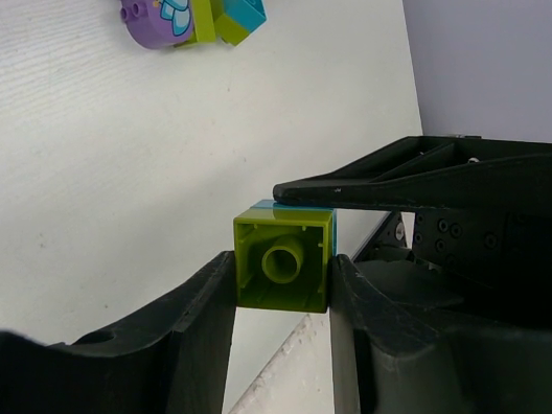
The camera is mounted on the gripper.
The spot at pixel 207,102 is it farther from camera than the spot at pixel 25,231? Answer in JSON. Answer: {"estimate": true}
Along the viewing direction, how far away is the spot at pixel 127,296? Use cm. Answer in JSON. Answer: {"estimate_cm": 32.8}
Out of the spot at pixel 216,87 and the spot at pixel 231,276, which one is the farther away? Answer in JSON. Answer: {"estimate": "spot at pixel 216,87"}
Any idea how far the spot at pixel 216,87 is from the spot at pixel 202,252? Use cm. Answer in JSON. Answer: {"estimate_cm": 15.1}
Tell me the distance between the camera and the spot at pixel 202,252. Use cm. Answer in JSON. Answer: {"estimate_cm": 38.0}
